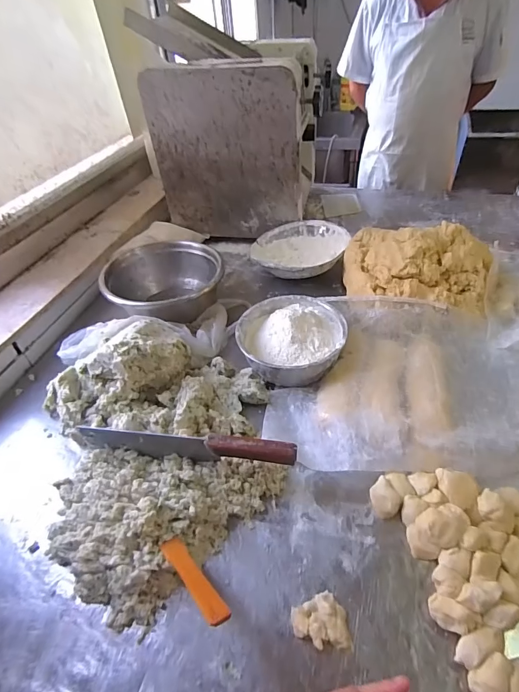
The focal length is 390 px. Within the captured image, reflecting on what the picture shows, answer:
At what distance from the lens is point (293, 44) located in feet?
3.36

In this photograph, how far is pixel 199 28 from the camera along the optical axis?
1.01 m

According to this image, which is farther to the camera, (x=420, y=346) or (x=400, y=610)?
(x=420, y=346)

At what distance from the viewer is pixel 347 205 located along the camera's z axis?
3.819 ft

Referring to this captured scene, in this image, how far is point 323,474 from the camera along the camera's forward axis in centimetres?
56.7

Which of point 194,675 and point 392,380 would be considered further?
point 392,380

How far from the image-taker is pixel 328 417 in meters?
0.58

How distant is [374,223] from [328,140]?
970 millimetres

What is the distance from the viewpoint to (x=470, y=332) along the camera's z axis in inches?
27.67

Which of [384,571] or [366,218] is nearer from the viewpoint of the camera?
[384,571]

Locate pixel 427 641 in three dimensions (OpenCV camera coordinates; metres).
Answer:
(0.186, 0.324, 0.412)

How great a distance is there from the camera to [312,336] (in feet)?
2.20

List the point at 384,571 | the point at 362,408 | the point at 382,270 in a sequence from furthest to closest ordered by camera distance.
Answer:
the point at 382,270
the point at 362,408
the point at 384,571

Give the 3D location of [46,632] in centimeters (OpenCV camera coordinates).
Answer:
(-24.1, 32.7, 45.8)

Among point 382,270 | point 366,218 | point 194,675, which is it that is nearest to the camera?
point 194,675

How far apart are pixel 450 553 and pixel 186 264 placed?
2.459ft

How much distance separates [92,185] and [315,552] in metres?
1.04

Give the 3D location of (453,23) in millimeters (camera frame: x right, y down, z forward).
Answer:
(608, -1005, 1166)

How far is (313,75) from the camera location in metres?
1.05

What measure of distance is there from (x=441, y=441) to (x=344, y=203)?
86.9 cm

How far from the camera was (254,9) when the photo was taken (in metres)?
1.64

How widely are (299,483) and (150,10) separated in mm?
1413

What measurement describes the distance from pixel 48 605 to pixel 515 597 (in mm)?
540
